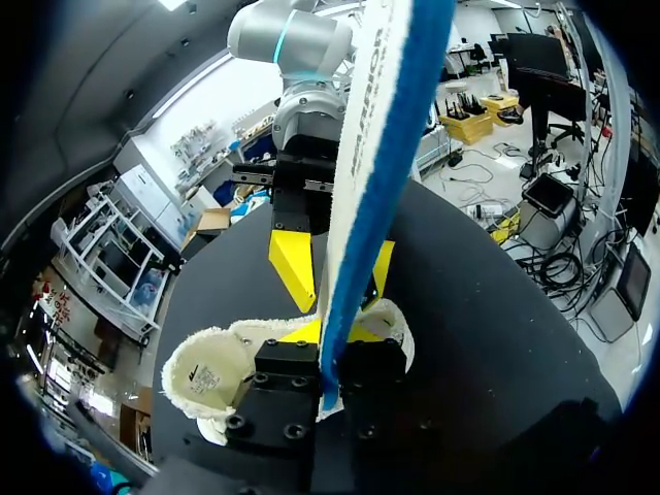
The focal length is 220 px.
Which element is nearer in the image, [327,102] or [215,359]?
[215,359]

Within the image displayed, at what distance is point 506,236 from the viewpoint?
2.825 ft

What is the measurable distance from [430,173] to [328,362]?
1.796 meters

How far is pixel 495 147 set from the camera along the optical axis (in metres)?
1.406

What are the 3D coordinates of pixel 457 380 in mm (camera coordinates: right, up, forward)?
(103, -114, 131)

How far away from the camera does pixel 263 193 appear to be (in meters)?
1.132

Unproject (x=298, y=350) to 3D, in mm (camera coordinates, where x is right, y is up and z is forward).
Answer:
(-13, -43, 79)

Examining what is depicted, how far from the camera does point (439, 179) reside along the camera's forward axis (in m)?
1.479

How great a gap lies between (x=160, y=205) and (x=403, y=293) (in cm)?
442.1

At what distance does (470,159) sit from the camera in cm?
145.9

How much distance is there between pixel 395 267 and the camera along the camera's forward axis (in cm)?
24.4

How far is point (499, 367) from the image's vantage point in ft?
0.384

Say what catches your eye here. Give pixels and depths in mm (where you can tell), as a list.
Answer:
- shoe (222, 375): 135 mm
- insole (382, 133)

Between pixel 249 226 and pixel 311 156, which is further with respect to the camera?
pixel 249 226

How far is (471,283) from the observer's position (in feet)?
0.601

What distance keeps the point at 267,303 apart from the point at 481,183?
1.580 m

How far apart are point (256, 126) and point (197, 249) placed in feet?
11.608

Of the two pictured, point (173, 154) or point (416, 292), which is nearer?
point (416, 292)
